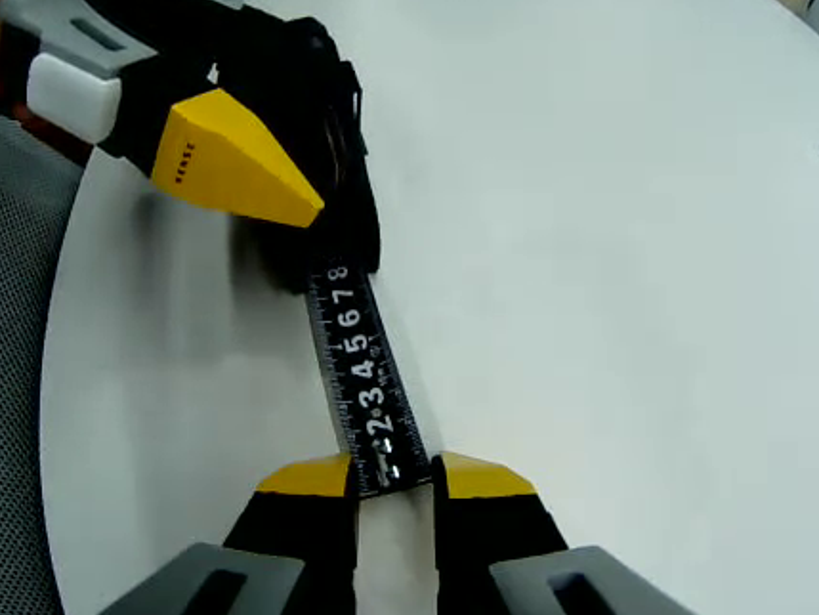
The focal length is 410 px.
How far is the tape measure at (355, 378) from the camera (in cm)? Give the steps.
Real size ≈ 2.3 cm
Edge pixels: (327, 388), (396, 366)
Size in the image = √((396 - 327)² + (388 - 366)²) = 72 px
Depth = focal length · real size / size in the image = 410 · 2.3 / 72 = 13.1 cm
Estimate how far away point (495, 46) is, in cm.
24.9
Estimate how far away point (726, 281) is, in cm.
14.3
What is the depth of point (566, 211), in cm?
17.1
